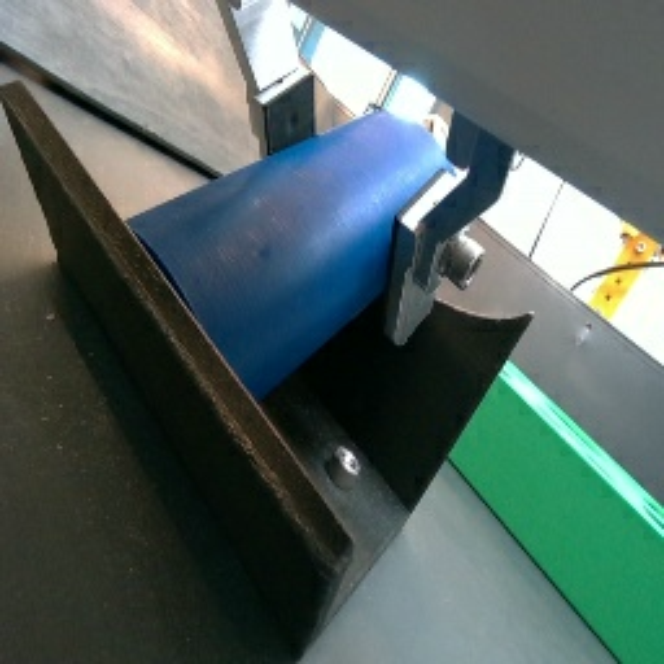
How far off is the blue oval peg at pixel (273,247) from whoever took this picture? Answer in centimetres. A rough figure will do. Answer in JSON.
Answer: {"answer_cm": 10}
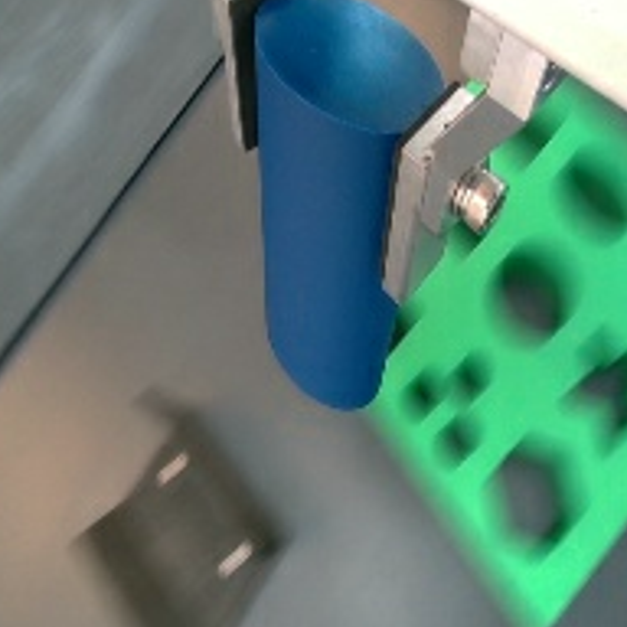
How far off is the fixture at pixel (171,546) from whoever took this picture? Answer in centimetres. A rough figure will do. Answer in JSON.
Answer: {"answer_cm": 41}
